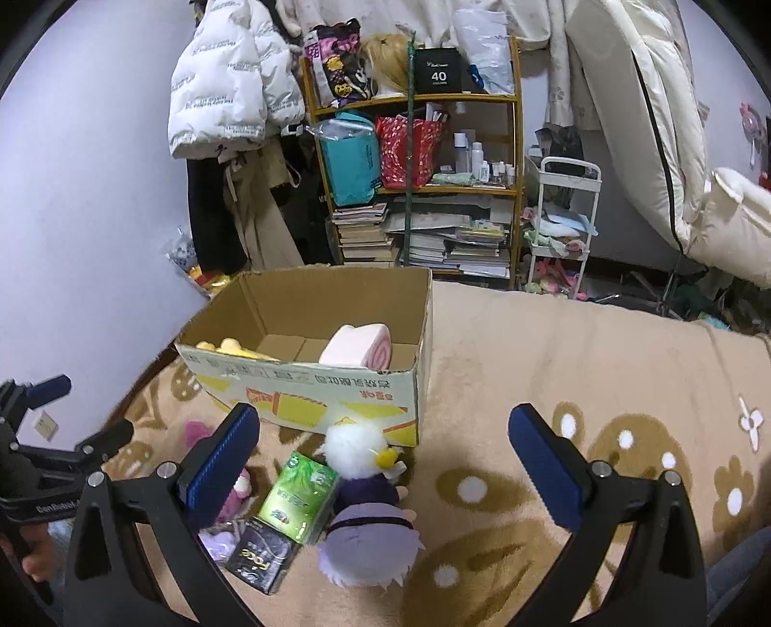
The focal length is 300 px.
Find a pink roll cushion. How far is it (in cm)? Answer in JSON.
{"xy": [359, 346], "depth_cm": 30.0}
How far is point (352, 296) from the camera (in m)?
0.34
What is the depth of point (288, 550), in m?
0.18
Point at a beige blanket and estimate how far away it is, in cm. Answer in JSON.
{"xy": [554, 347], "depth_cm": 34.1}
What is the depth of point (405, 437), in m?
0.25
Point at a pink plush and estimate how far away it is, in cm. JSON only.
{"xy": [233, 506], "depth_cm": 22.1}
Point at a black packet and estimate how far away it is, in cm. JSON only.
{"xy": [260, 560], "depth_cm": 17.3}
